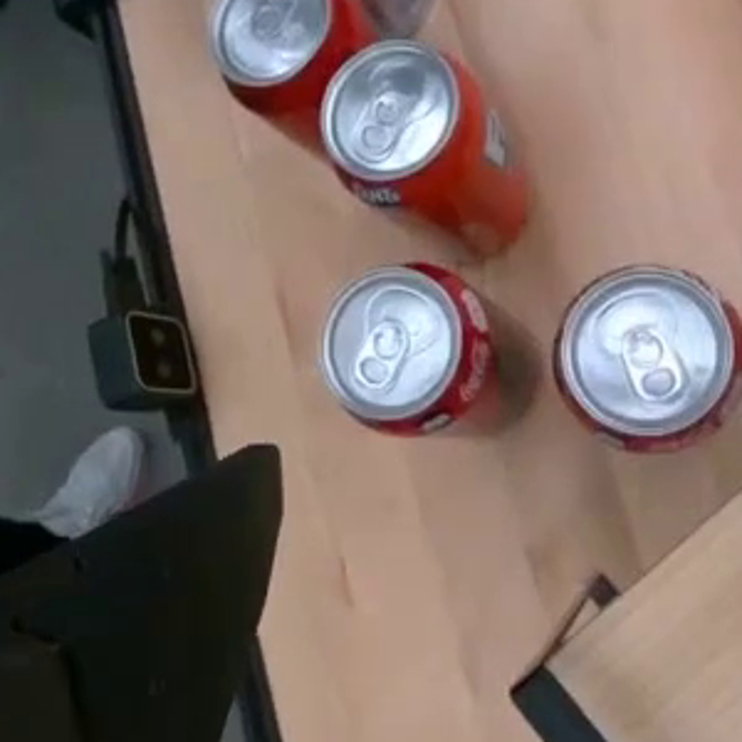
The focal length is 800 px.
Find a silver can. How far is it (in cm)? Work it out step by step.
Pixel: (649, 352)
Edge pixels: (575, 303), (728, 412)
Span in pixels = sqrt((728 - 575)^2 + (412 - 303)^2) = 188 px
Real span: about 6.0 cm
Distance = focal length * real span / span in pixels = 800 * 6.0 / 188 = 25.5 cm
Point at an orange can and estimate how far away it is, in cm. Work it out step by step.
Pixel: (411, 129)
Edge pixels: (401, 210), (466, 68)
Span in pixels = sqrt((466 - 401)^2 + (210 - 68)^2) = 156 px
Real span: about 5.7 cm
Distance = focal length * real span / span in pixels = 800 * 5.7 / 156 = 29.2 cm
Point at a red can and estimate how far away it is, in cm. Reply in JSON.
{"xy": [293, 28], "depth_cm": 31.2}
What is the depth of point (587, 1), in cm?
40.9
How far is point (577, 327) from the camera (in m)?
0.26
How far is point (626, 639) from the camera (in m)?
0.22
